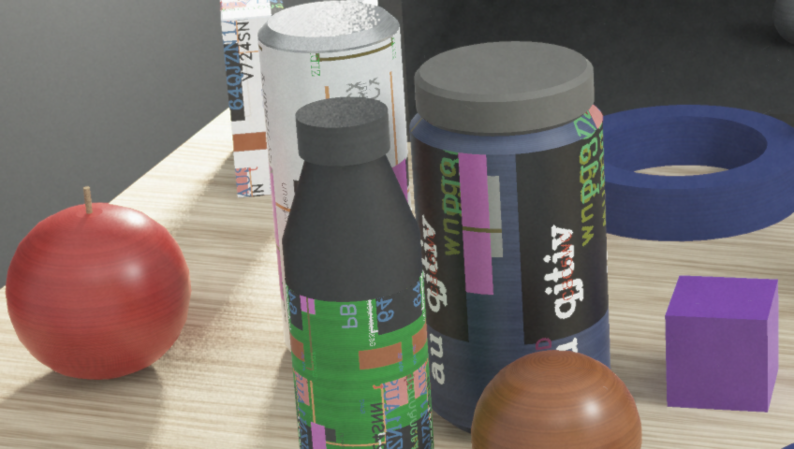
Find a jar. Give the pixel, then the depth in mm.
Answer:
(507, 213), 820 mm

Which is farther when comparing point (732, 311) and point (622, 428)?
point (732, 311)

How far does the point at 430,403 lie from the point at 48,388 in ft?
0.610

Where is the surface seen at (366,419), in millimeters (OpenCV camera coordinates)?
(-10, 64, 789)

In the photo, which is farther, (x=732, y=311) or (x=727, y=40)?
(x=727, y=40)

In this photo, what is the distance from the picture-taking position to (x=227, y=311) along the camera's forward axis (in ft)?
3.223

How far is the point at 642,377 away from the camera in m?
0.901

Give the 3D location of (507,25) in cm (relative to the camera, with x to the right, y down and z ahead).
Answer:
(5.9, -10.6, 128.2)

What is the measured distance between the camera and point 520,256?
826mm

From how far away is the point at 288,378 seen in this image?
919 millimetres

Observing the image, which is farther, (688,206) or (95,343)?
(688,206)

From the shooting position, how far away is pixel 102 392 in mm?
918

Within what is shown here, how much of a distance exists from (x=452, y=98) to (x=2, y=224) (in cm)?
70.1

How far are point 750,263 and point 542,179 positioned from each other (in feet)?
0.670

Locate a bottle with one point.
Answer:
(355,286)

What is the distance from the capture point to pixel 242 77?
107.9 centimetres

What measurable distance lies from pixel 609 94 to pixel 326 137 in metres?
0.427

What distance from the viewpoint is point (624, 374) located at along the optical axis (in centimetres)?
90.4

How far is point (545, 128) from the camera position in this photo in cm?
81.5
